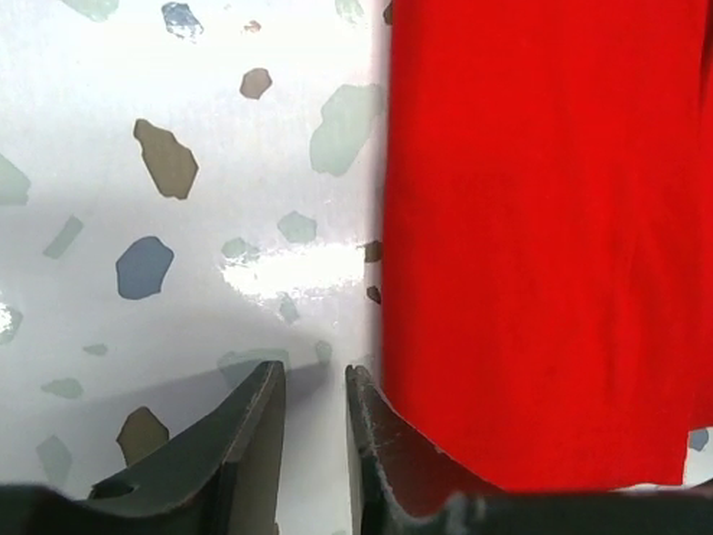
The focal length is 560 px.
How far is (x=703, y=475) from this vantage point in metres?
0.250

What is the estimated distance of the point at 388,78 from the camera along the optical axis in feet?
0.494

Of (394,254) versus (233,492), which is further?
(394,254)

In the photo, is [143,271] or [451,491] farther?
[143,271]

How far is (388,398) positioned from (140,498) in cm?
10.8

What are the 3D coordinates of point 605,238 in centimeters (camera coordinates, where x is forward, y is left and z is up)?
(19.5, -8.6, 1.0)

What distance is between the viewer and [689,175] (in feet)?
0.676

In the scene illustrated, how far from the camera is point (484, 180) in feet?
0.551

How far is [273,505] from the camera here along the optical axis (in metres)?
0.147

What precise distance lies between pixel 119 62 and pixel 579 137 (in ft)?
0.451

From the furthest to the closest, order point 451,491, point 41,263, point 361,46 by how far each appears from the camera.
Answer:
point 361,46, point 41,263, point 451,491

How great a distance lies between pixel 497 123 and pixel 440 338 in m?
0.066

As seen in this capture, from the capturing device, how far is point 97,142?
12.2 centimetres

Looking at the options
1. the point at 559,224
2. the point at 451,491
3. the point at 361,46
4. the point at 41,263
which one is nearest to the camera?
the point at 451,491

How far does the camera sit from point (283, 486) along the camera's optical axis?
158 mm

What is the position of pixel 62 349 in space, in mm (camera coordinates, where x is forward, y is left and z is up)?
(126, 67, -19)

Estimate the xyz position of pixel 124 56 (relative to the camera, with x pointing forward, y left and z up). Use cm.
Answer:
(12.2, 5.1, 4.6)

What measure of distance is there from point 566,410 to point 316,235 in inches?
4.54

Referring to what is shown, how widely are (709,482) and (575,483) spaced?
0.303 feet

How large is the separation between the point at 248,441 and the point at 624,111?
163 mm

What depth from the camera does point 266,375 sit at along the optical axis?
13.0 centimetres

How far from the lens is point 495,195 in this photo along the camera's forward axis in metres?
0.171

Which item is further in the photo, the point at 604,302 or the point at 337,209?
the point at 604,302
